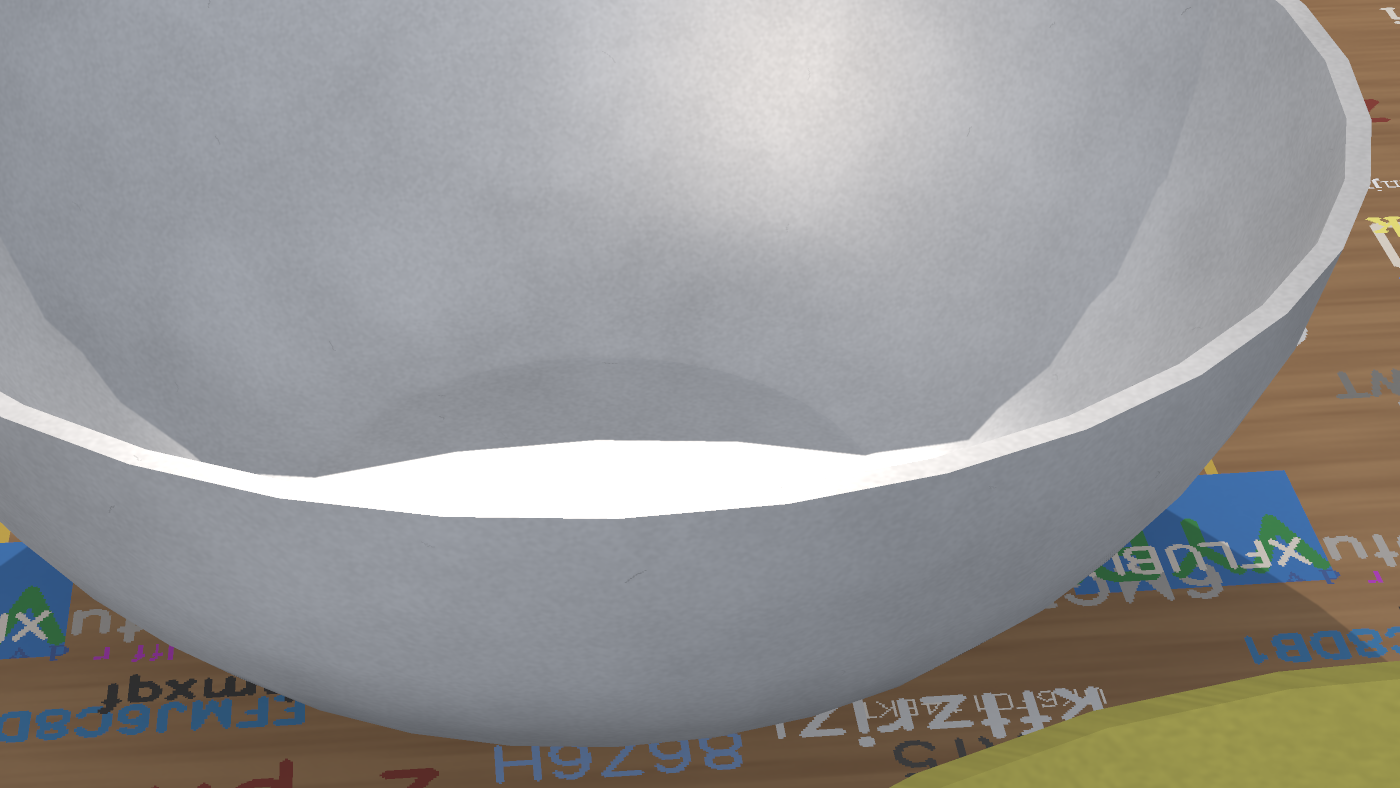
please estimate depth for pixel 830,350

~43.3 cm

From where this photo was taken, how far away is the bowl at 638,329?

~44.0 cm

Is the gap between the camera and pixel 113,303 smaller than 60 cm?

yes

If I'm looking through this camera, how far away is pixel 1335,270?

~46.6 cm

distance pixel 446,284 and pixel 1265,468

~12.4 cm

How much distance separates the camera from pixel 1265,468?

~41.8 cm

